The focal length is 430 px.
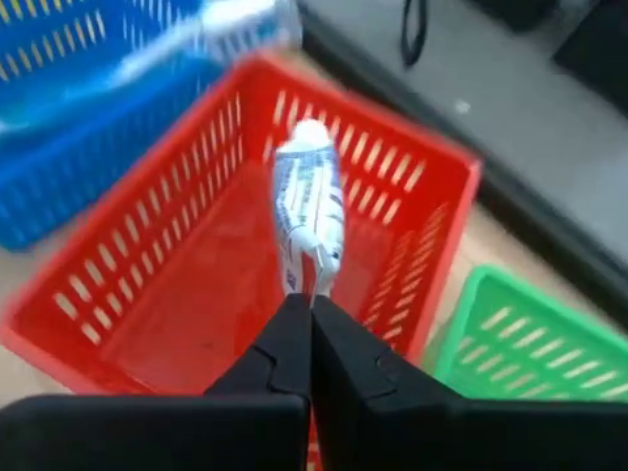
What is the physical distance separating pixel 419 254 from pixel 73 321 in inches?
5.23

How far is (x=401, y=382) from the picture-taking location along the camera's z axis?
64mm

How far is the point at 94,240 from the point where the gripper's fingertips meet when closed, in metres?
0.078

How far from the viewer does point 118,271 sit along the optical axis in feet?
0.499

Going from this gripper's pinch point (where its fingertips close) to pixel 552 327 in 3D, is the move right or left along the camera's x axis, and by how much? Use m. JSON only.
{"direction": "right", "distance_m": 0.085}

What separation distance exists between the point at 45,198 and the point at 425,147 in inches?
6.14

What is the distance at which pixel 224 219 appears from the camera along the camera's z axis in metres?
0.205

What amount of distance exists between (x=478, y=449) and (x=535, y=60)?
7.489 feet

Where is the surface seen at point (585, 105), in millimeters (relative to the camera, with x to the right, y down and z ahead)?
(1120, -540, 1872)

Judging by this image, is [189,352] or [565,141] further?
[565,141]

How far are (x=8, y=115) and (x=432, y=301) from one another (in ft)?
0.669

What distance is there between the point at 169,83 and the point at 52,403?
0.160 m

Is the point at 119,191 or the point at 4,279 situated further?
the point at 4,279

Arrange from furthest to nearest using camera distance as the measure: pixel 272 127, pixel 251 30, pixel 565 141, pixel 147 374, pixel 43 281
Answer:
pixel 565 141
pixel 272 127
pixel 251 30
pixel 147 374
pixel 43 281

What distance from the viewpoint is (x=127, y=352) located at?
16.3cm

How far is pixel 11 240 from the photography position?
0.162 meters

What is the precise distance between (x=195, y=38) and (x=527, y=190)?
0.612 ft

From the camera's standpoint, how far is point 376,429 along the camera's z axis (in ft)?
0.178

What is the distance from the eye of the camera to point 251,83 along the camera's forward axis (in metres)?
0.191

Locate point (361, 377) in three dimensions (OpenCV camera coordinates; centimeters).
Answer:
(0.7, 2.2, 6.5)

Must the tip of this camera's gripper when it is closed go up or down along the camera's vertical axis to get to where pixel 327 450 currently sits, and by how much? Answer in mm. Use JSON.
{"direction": "down", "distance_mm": 21}

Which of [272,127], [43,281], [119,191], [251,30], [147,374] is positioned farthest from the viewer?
[272,127]

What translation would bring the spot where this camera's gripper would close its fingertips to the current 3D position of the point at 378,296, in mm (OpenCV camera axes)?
(29, 8, 85)

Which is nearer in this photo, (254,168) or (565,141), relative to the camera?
(254,168)

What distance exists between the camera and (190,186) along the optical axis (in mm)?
179

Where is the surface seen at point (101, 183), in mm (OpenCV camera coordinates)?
(-95, -23, 182)

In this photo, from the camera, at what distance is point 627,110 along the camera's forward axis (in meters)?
1.905
